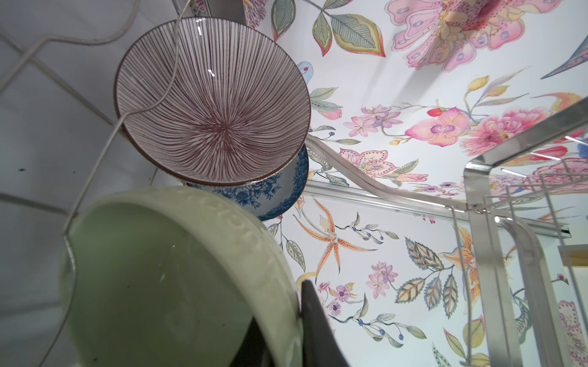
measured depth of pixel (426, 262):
58.9 cm
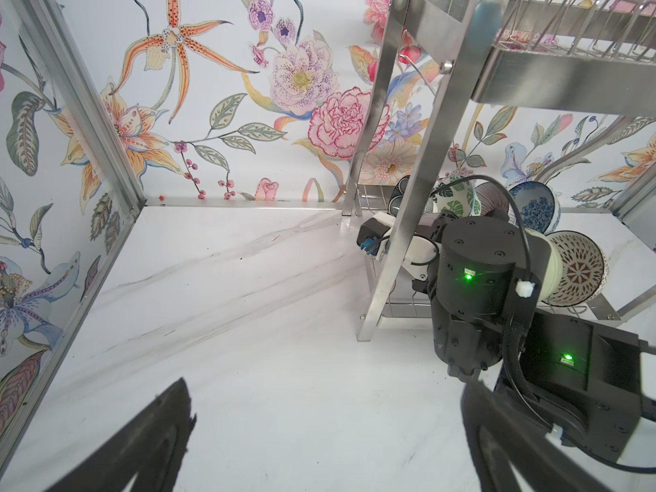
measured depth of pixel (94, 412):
33.4 cm
